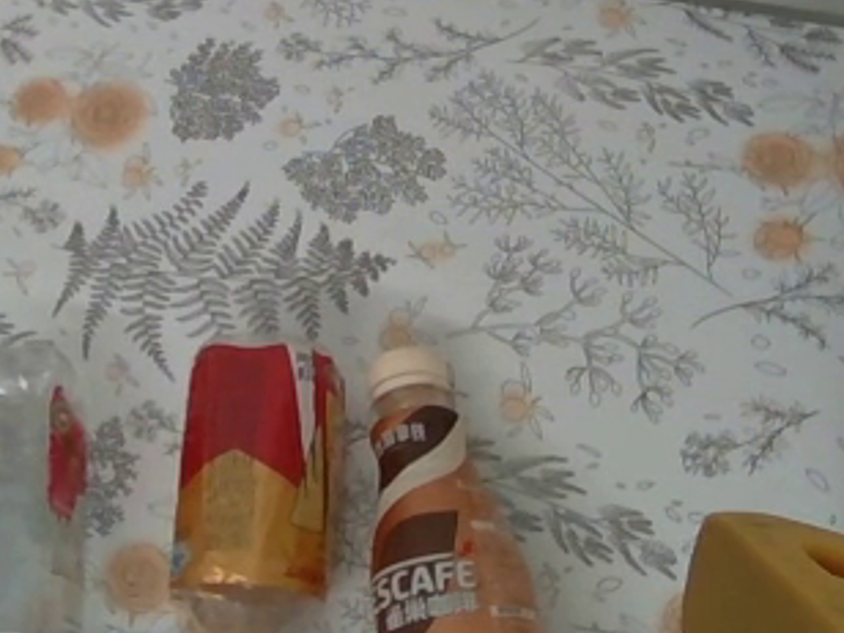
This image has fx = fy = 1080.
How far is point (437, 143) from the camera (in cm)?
50.9
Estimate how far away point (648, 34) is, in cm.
51.6
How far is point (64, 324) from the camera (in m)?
0.500
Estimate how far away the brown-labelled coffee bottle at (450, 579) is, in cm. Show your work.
Real span ~ 5.4 cm
Edge pixels: (374, 596), (527, 563)
Apparent span = sqrt((527 - 374)**2 + (596 - 563)**2) = 157 px
Distance = focal length * real span / apparent span = 1080 * 5.4 / 157 = 37.1 cm
